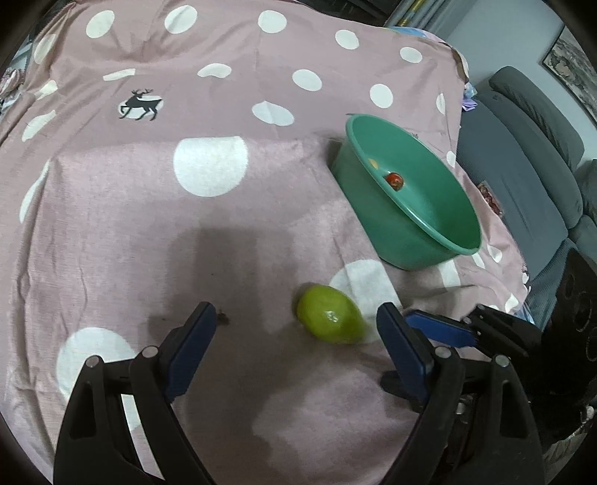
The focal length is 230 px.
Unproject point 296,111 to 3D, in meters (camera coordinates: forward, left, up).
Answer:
(0.334, 0.005, 0.220)

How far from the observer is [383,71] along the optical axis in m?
0.443

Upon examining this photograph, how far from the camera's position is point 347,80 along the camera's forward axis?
1.442 ft

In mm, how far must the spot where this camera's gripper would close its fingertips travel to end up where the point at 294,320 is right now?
29

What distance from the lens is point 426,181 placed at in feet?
0.990

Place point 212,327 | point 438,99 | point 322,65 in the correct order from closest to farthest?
1. point 212,327
2. point 322,65
3. point 438,99

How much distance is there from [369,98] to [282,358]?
57.8 cm

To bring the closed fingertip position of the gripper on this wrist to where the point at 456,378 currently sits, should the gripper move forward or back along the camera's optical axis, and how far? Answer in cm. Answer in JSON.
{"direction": "back", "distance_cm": 7.8}

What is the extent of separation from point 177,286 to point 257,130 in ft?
0.717

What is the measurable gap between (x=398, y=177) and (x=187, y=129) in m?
0.286

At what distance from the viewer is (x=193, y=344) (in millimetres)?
81

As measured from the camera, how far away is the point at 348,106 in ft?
1.428

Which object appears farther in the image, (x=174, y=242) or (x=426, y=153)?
(x=426, y=153)

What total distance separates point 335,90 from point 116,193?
48.7 centimetres

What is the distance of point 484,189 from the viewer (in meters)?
0.505

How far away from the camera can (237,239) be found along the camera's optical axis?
0.553 feet

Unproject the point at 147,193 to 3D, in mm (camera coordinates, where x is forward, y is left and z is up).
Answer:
(151, 121, 40)

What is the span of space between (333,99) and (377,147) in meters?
0.225

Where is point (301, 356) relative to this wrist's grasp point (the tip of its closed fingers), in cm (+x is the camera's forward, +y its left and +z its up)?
(1.1, -0.2, -4.1)

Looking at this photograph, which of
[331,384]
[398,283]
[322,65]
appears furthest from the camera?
[322,65]

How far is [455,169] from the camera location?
22.22 inches

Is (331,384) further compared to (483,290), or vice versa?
(483,290)

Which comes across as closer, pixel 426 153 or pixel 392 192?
pixel 392 192

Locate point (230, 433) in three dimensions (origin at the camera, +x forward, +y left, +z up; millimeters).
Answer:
(97, 41, -114)

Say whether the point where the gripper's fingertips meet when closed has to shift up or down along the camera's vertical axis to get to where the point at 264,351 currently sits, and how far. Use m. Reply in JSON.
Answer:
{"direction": "down", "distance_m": 0.035}

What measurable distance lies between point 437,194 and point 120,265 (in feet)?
1.259

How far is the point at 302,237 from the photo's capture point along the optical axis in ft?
0.596
